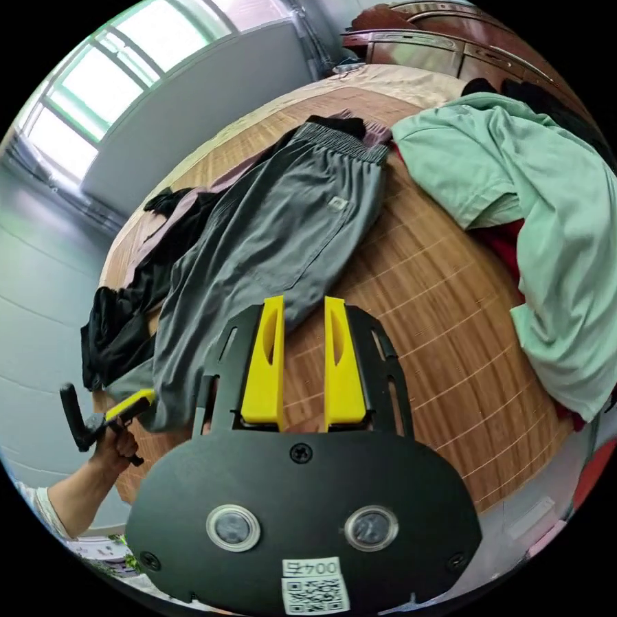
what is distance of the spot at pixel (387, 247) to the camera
Around 22.6 cm.
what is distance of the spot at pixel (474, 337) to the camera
Around 16.4 cm.
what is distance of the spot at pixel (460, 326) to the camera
Around 17.3 cm.
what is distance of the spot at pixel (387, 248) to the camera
Around 22.5 cm.
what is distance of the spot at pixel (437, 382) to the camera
Around 16.8 cm.
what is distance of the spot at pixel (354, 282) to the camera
Around 22.9 cm.
